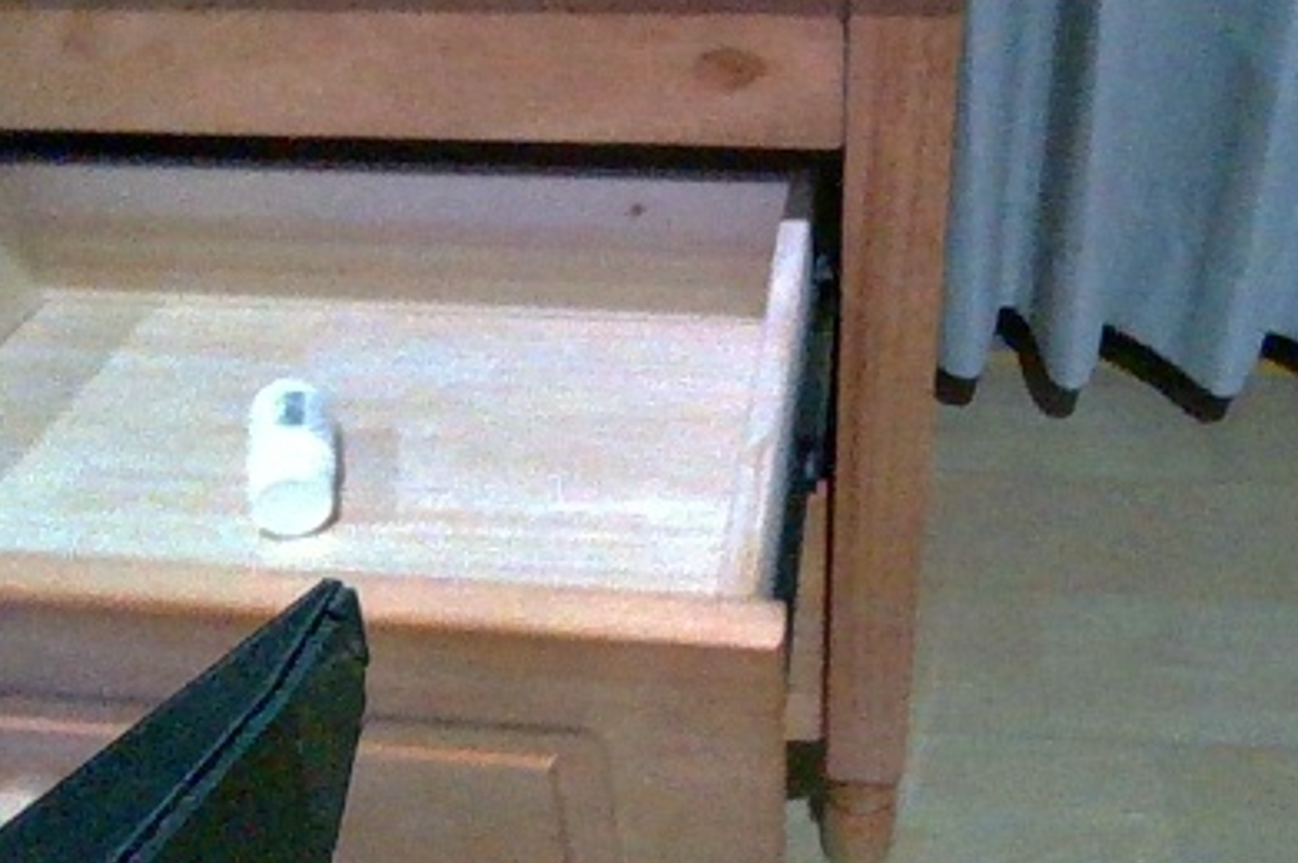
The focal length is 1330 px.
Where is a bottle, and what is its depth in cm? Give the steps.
Pixel: (297, 456)
Opposite edges: (243, 458), (340, 458)
Apparent span = 340 - 243 = 97 px
Real span ~ 2.8 cm
Depth = focal length * real span / apparent span = 1330 * 2.8 / 97 = 38.4 cm
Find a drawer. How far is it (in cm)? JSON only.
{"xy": [556, 755], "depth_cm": 30.5}
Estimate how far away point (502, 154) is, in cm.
50.6
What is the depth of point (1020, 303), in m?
1.07
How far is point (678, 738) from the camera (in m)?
0.30
